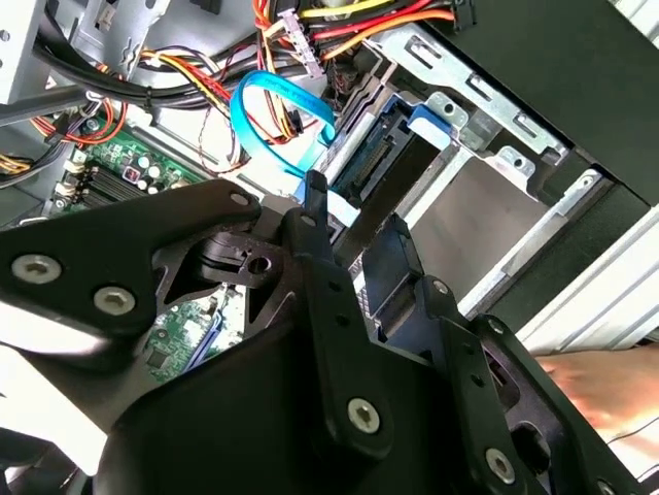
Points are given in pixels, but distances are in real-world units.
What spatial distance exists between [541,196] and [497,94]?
43 mm

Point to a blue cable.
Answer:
(270,114)

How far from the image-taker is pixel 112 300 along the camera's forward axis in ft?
0.216

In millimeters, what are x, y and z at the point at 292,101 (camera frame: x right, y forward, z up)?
(-17, 190, 67)

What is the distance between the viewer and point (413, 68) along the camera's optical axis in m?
0.133

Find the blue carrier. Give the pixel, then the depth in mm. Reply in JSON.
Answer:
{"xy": [424, 116], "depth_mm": 147}

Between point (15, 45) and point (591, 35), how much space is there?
0.615ft

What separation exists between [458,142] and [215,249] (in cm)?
10.2

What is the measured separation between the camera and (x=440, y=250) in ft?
0.873

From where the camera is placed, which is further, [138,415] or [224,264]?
[224,264]

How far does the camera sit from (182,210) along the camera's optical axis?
0.093 meters

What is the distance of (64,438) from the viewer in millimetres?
62

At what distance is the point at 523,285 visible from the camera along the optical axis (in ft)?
0.541

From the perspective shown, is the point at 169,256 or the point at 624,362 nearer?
the point at 169,256

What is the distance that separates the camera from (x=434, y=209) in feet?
1.004

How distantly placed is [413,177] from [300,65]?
10.2 centimetres

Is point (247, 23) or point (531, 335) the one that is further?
point (531, 335)

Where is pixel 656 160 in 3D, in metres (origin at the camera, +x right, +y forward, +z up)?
(0.115, 0.141, 0.030)

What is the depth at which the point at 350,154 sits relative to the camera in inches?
6.60
